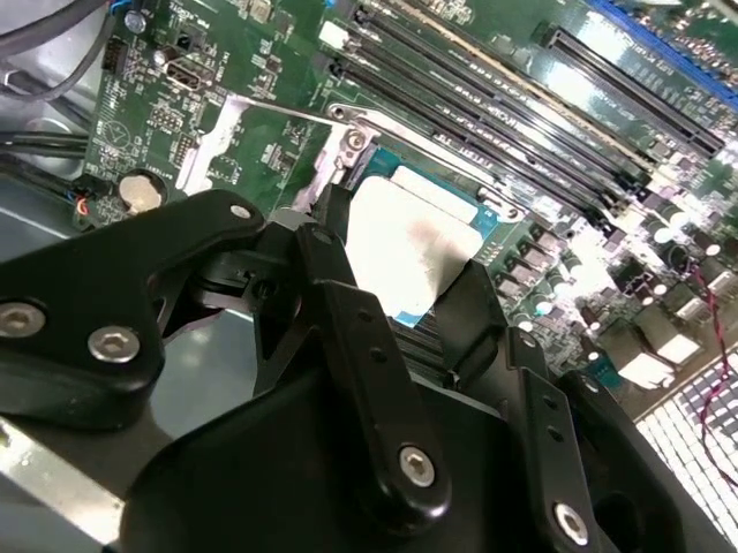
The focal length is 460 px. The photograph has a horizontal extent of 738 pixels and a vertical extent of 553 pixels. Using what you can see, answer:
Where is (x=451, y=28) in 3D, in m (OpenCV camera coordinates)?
(0.033, -0.096, 0.177)

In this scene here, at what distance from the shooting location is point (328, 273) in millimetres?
100

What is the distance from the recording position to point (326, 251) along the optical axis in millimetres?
109

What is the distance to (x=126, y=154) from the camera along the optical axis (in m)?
0.214

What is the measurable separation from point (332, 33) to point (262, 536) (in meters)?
0.163

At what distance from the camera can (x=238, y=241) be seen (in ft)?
0.335

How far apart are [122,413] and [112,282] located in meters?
0.022

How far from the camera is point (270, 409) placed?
71 mm

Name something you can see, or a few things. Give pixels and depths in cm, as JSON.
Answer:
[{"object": "cpu", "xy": [409, 247], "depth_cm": 15.0}]

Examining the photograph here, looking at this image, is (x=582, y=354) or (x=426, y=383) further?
(x=582, y=354)

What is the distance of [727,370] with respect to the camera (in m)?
0.195

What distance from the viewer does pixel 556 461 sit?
79 millimetres

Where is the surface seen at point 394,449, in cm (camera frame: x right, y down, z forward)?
(0.4, 2.5, 6.4)

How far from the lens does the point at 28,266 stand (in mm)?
68

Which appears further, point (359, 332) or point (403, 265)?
point (403, 265)

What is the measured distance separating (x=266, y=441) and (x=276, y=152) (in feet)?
0.547

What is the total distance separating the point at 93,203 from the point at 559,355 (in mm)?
267
